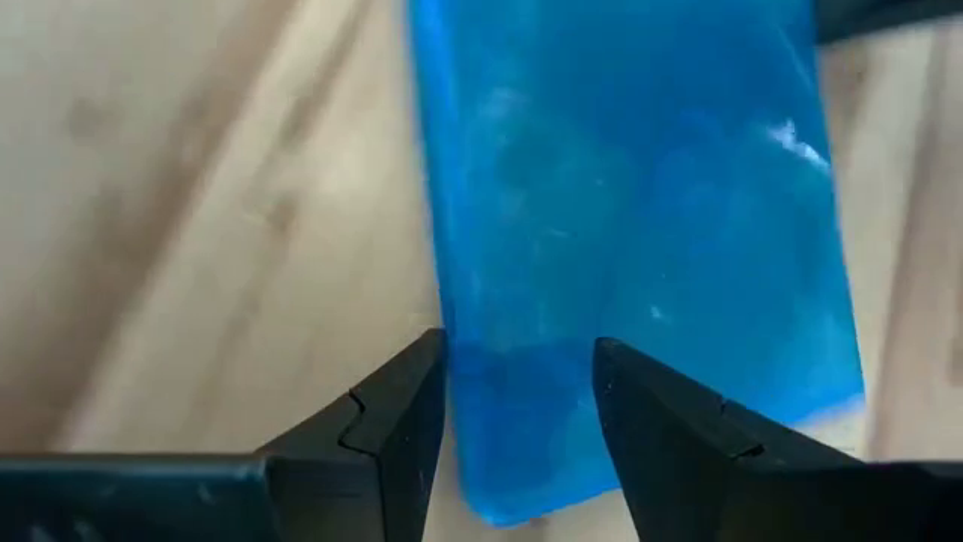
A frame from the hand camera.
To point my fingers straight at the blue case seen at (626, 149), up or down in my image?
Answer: Up.
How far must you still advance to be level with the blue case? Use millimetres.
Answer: About 52mm.
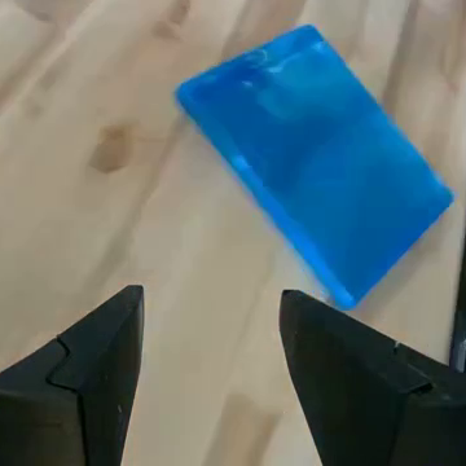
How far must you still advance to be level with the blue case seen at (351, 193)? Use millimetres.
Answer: About 201mm.
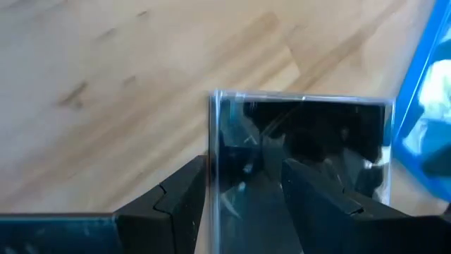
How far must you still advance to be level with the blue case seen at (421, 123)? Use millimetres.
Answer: About 95mm.
